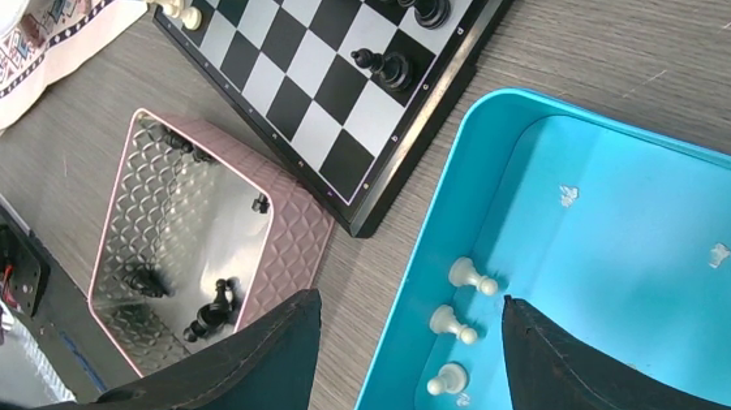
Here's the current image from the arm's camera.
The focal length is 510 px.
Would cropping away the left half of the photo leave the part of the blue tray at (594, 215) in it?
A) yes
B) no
A
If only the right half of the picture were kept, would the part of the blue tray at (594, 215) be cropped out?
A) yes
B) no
B
